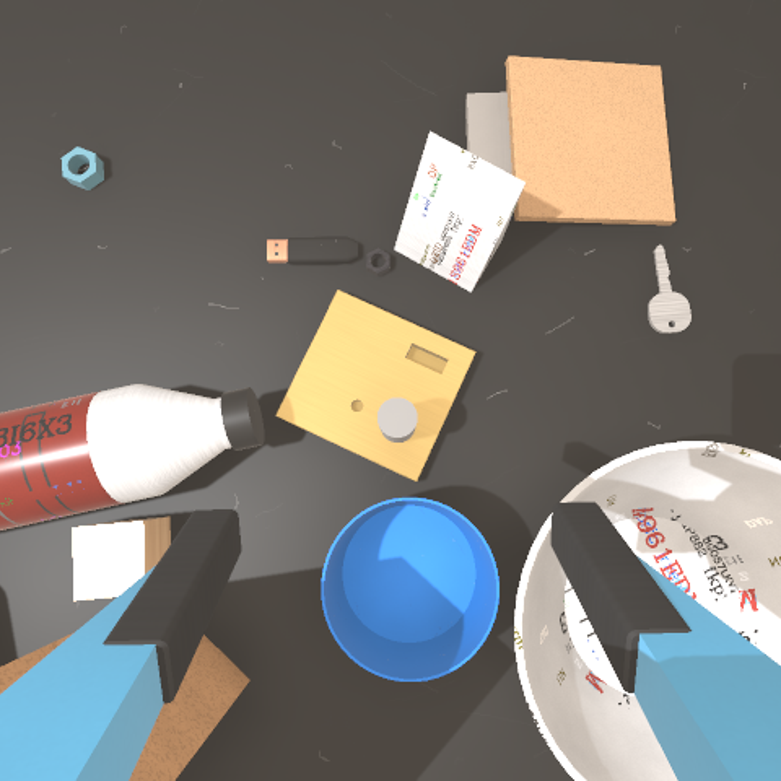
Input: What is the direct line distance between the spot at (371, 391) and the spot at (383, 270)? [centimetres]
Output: 6.9 cm
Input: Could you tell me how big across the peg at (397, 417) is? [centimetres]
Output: 1.9 cm
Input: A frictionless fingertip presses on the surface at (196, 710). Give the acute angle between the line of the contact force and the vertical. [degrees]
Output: 90 deg
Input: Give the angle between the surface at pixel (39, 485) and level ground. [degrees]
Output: 30 deg
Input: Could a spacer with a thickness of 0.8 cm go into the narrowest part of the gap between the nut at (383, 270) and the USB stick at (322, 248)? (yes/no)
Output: no
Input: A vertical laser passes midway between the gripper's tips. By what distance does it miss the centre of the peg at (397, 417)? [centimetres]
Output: 3.7 cm
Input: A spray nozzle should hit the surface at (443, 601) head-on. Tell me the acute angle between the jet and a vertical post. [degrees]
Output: 0 deg
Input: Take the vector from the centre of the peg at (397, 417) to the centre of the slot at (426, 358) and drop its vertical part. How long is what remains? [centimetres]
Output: 3.9 cm
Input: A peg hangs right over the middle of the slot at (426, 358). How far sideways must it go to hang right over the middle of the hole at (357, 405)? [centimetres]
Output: 4.5 cm
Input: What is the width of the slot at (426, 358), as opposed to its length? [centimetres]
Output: 0.9 cm
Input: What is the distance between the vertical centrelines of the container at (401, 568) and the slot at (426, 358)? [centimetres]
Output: 11.4 cm
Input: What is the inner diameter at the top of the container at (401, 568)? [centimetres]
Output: 7.8 cm
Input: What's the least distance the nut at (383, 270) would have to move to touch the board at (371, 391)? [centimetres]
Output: 1.9 cm
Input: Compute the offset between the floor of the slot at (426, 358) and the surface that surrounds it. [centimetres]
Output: 0.8 cm
